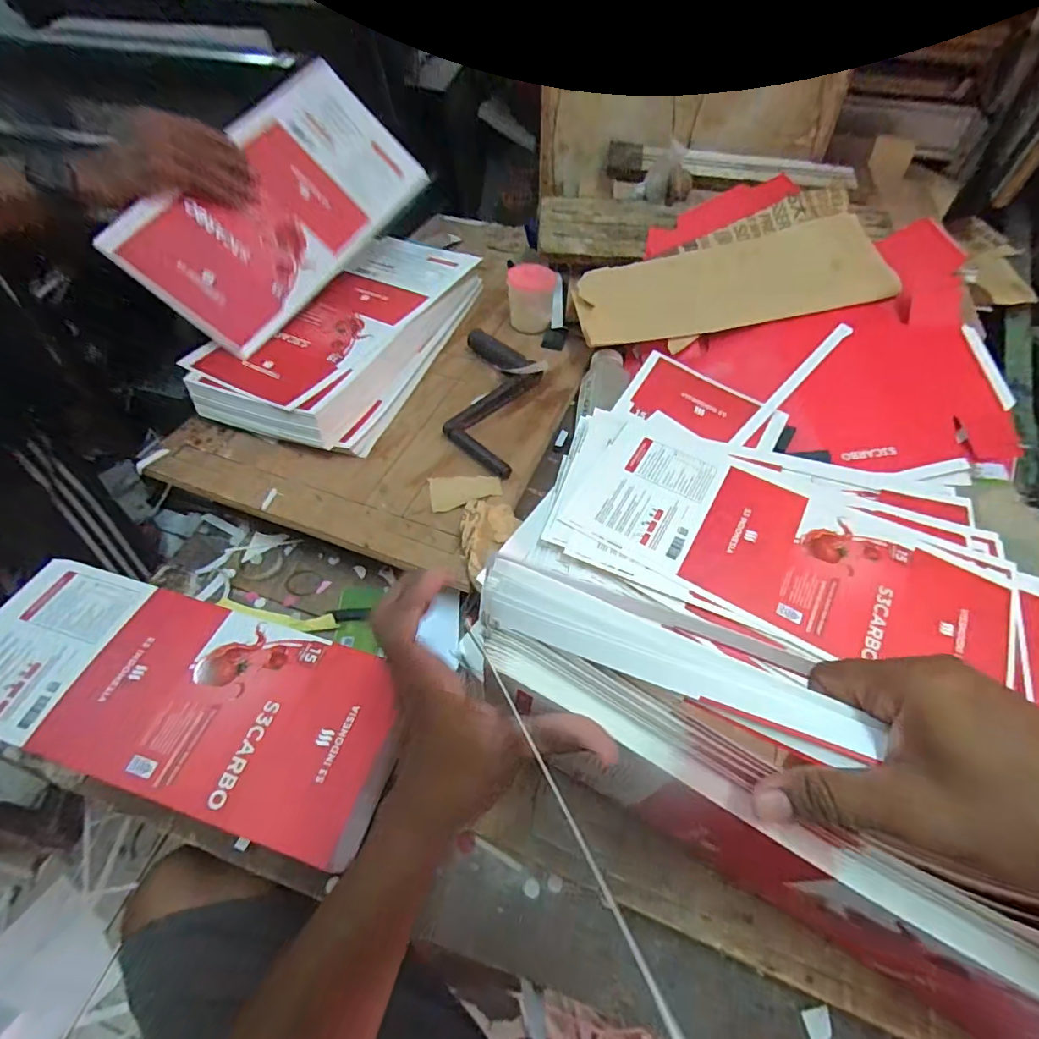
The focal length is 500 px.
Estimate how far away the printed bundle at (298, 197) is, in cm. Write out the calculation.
Endpoints: (164, 304), (371, 112)
Physical span ≈ 35.0 cm
Apparent span = √((371 − 164)² + (304 − 112)²) = 282 px
Depth = focal length × physical span / apparent span = 500 × 35.0 / 282 = 62.1 cm
